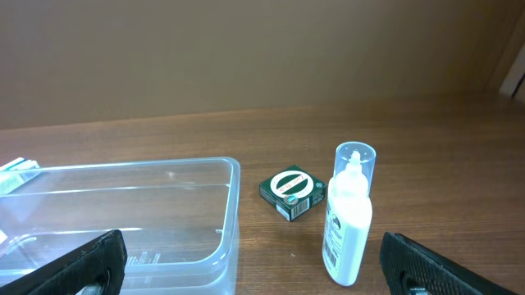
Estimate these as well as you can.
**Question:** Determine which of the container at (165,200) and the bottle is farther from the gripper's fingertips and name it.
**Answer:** the container

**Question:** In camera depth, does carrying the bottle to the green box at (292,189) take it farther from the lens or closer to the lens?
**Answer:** farther

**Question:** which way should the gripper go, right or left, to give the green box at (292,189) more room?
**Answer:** left

